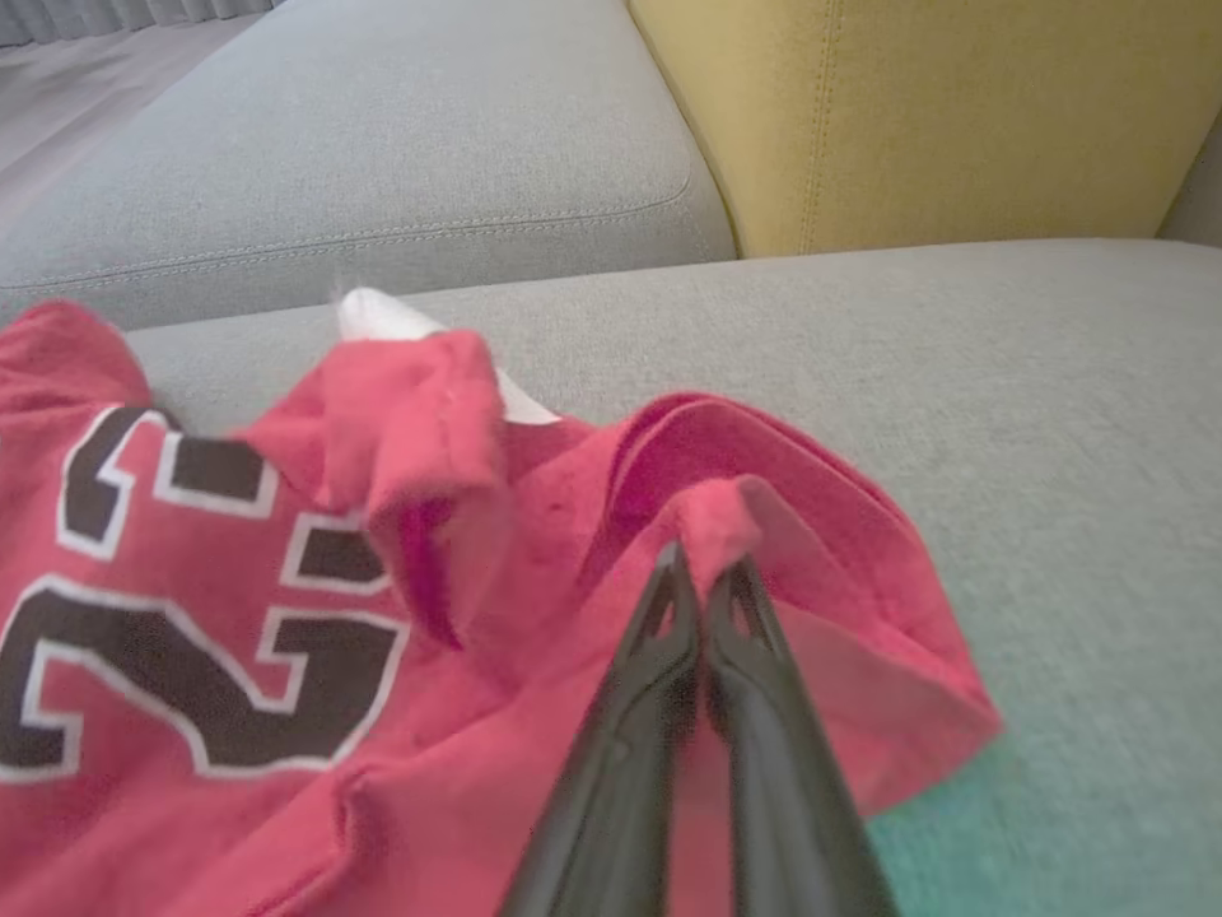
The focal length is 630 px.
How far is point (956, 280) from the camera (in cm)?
29.0
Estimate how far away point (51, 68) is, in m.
2.196
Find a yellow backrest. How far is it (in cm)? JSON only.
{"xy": [913, 122], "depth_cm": 36.9}
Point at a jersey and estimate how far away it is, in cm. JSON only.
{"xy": [251, 638], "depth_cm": 12.6}
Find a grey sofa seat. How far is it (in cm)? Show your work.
Location: (415, 144)
Opposite edges: (62, 182), (677, 109)
Apparent size = √((677 - 62)² + (182 - 109)²) = 619 px
Physical size ≈ 49.0 cm
Distance from the camera = focal length · physical size / apparent size = 630 · 49.0 / 619 = 49.9 cm
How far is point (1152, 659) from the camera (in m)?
0.156
